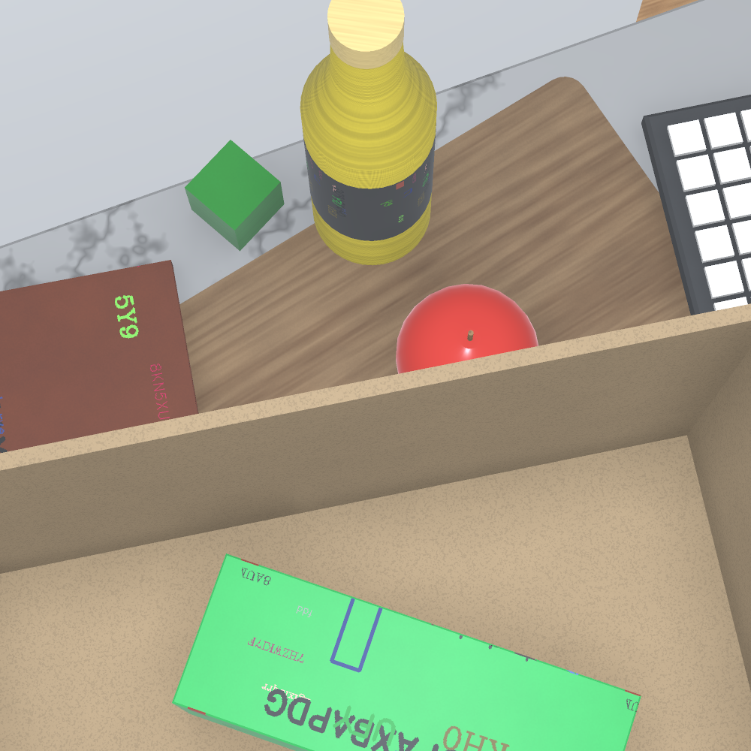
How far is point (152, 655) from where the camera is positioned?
0.900m

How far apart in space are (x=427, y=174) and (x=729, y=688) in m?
0.283

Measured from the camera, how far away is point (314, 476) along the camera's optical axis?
2.735 ft

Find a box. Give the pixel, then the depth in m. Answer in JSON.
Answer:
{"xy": [379, 677], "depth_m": 0.823}

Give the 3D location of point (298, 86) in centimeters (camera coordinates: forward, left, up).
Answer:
(160.1, 6.6, 24.6)

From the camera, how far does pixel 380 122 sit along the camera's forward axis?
789 millimetres

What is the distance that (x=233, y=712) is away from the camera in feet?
2.690

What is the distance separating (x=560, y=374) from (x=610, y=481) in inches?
7.67

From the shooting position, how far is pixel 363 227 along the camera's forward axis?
890mm

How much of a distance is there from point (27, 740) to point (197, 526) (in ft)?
0.424

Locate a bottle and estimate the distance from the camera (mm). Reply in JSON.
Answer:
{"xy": [369, 135], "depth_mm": 795}

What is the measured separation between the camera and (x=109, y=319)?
0.933m

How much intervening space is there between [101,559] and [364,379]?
15.6cm

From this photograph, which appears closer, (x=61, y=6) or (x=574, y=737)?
(x=574, y=737)

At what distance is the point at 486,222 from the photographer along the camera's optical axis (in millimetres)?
954

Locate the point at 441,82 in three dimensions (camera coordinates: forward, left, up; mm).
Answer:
(1712, -60, 266)

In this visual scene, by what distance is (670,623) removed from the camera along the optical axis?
901 millimetres

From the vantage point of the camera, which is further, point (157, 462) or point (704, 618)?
point (704, 618)

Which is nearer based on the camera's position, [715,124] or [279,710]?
[279,710]
